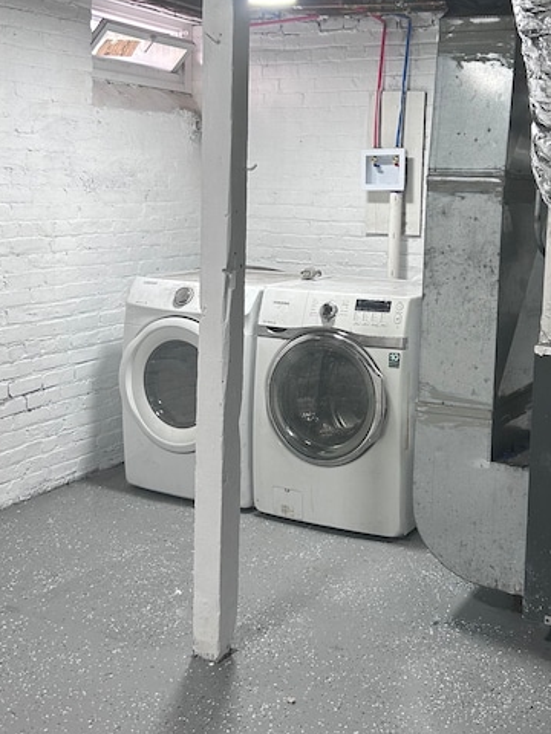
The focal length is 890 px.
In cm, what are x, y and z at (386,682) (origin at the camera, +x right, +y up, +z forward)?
(33, -92, 265)

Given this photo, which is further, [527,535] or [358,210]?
[358,210]

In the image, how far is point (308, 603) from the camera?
3.14 meters

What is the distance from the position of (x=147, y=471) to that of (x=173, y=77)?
214 cm

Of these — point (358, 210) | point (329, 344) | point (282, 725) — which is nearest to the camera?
point (282, 725)

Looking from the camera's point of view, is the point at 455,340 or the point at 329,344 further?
the point at 329,344

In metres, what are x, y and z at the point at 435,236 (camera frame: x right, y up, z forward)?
(0.55, 0.45, 2.99)

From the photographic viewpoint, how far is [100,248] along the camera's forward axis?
4.29 meters

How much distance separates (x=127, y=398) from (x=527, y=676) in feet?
7.09

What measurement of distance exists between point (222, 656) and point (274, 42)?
10.2 ft

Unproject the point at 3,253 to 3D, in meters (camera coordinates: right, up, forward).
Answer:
(-1.13, 0.48, 3.77)

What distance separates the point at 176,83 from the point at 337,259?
132cm

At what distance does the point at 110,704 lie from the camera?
256 centimetres

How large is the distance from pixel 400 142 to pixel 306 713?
275 cm

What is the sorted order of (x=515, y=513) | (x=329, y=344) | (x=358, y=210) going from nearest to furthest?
(x=515, y=513), (x=329, y=344), (x=358, y=210)

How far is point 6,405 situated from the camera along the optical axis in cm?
388

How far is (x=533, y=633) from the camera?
2.92 meters

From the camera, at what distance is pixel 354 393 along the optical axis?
378cm

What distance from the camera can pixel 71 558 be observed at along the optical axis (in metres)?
3.46

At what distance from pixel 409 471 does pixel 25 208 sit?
1.97 meters

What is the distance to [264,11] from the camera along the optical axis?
4.41 meters

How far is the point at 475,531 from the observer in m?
3.02

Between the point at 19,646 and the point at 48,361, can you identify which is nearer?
the point at 19,646
